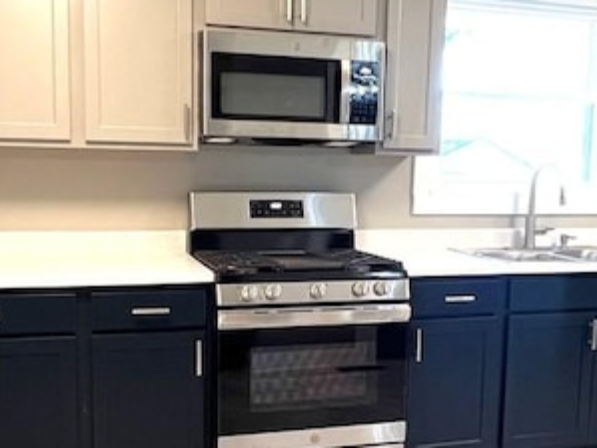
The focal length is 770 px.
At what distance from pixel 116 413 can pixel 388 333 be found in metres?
1.06

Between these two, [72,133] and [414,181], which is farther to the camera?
[414,181]

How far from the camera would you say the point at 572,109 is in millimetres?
4014

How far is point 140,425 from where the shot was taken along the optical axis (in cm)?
276

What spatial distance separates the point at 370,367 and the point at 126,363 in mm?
925

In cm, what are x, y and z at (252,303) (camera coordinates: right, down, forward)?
(-17, 29, 276)

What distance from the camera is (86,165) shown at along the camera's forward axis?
324 cm

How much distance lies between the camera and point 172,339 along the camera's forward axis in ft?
9.06

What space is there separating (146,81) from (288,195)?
2.66ft

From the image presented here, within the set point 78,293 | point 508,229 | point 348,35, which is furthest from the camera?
point 508,229

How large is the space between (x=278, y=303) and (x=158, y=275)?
446mm

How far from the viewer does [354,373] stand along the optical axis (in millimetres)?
2940

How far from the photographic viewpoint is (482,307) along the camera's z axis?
3144mm

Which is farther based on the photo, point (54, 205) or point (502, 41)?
point (502, 41)

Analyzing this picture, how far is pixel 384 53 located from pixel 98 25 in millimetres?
1137

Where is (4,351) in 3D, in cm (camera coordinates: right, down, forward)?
(-100, 44, 261)

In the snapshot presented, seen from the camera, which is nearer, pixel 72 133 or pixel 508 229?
pixel 72 133

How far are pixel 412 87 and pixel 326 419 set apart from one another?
143 cm

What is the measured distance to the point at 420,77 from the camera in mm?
3309

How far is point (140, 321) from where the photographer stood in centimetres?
273

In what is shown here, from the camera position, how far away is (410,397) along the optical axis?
10.1ft

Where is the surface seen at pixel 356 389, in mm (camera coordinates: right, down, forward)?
(225, 642, 2948)

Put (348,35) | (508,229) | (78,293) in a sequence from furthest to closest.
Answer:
(508,229), (348,35), (78,293)
